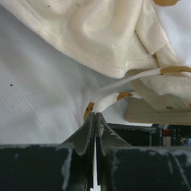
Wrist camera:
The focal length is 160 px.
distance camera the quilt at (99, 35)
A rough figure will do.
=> 0.12 metres.
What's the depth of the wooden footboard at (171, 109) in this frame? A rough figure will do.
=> 0.24 metres.
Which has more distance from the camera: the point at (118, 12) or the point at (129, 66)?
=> The point at (129, 66).
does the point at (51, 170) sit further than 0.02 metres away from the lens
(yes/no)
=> Yes.
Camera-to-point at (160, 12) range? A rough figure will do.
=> 0.13 metres.
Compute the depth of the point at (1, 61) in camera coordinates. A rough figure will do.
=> 0.18 metres.
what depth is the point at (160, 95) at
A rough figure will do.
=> 0.21 metres.
